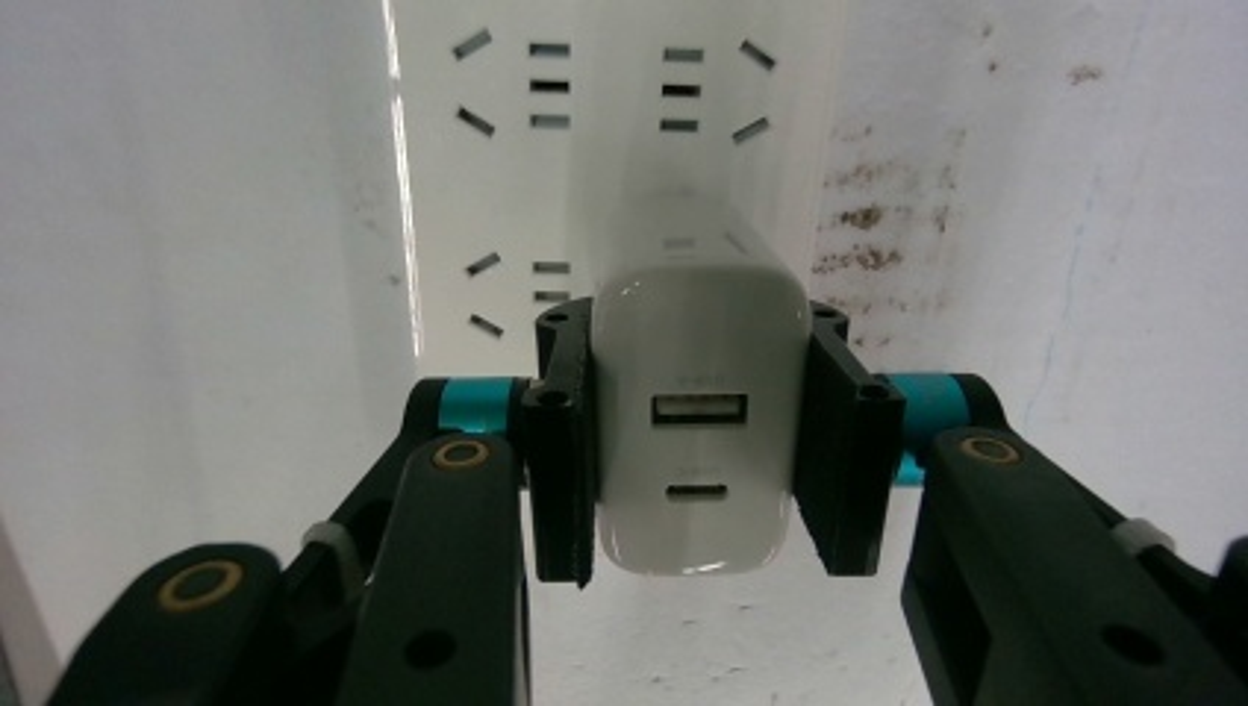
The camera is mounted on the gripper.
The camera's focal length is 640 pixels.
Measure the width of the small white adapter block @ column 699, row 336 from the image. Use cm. 3.1
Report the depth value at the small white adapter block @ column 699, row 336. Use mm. 94
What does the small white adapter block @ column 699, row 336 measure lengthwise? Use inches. 2.8
